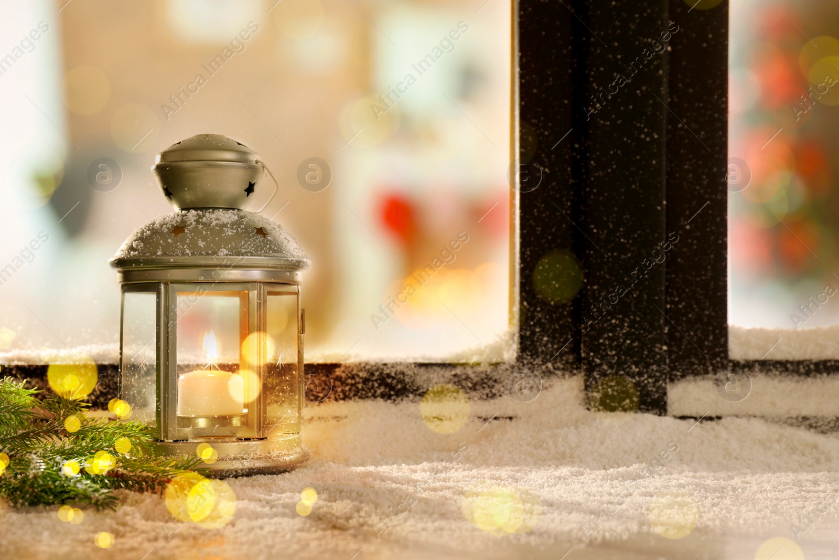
In this image, the depth of the lantern base is roughly 0.60m.
At full length, the lantern dome top at [211, 243] measures close to 0.11m.
The maximum extent of the lantern glass pane at [281, 366] is roughly 0.10m.
The burning candle at [210, 388] is approximately 0.04m in width.
